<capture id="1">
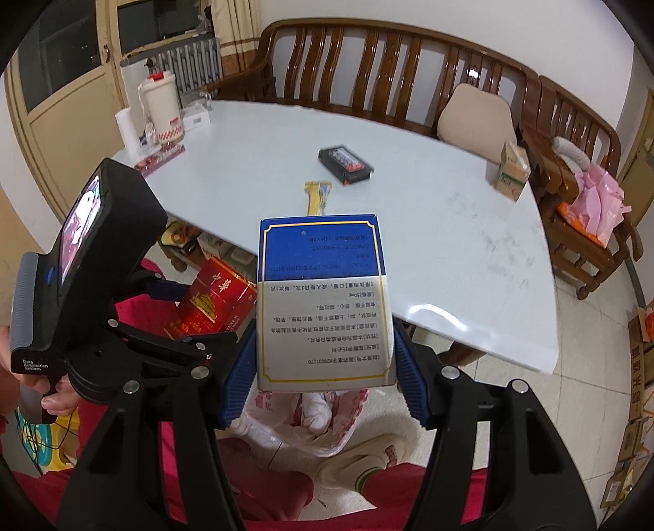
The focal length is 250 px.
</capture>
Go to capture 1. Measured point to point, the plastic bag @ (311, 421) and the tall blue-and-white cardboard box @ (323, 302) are 58.5 cm apart.
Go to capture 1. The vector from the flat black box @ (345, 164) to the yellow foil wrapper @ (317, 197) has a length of 10.6 cm.
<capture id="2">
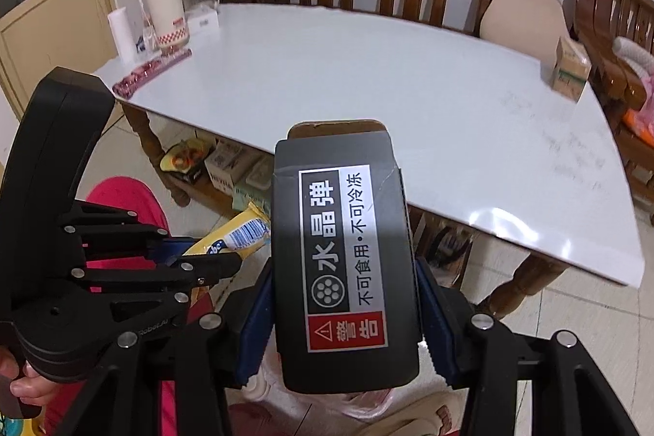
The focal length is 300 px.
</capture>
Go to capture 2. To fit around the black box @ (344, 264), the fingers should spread 5.0 cm.
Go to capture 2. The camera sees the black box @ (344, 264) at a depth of 10.1 cm.
